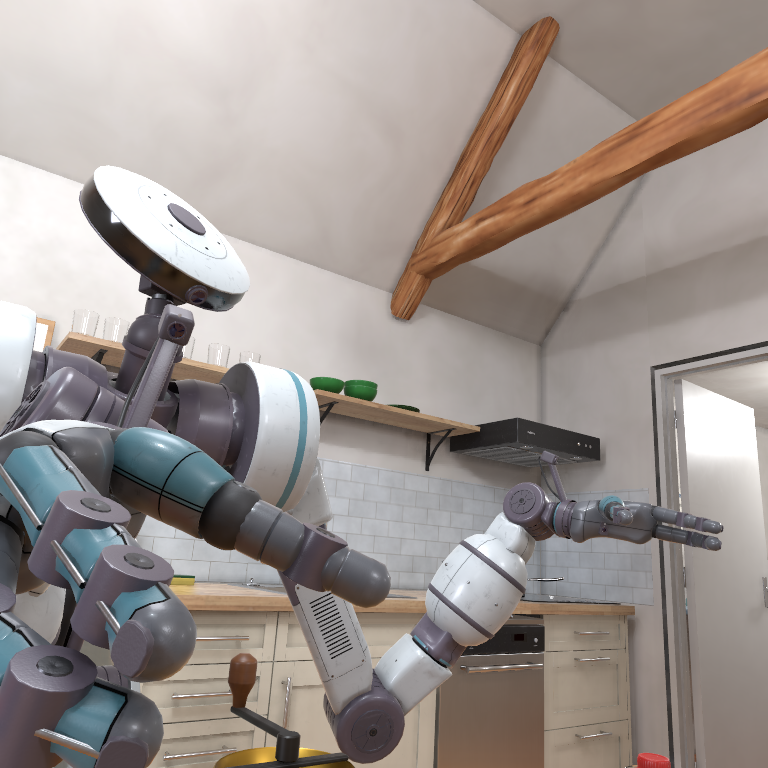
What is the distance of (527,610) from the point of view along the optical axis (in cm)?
249.5

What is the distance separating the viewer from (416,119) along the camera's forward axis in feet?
9.147

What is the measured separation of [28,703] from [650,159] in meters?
2.352

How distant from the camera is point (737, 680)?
2.971 m

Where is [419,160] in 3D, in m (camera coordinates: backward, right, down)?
(-2.892, 0.161, -1.012)

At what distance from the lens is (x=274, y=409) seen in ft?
2.864

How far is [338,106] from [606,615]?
8.107ft

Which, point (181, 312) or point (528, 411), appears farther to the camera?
point (528, 411)

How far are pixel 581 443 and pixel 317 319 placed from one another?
1.418 meters

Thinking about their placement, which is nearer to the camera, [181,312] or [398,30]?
[181,312]

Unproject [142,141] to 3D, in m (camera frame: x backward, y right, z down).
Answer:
(-2.409, -0.911, -0.914)

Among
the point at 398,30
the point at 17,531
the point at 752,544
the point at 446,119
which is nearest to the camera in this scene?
the point at 17,531

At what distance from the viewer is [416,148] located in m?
2.857

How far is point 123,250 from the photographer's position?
766 millimetres

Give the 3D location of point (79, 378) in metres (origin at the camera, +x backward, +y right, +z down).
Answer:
(-0.396, -0.189, -0.003)

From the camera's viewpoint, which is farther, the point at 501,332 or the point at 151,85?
the point at 501,332

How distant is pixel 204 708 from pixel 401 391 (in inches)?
67.34

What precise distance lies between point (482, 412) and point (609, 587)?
3.481 ft

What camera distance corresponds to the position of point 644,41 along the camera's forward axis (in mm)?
2767

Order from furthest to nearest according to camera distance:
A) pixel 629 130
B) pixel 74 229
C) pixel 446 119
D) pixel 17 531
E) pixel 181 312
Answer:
pixel 446 119
pixel 74 229
pixel 629 130
pixel 181 312
pixel 17 531

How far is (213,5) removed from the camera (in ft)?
7.467

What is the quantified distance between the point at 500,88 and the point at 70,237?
1898 mm

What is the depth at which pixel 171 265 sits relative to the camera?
2.552 ft
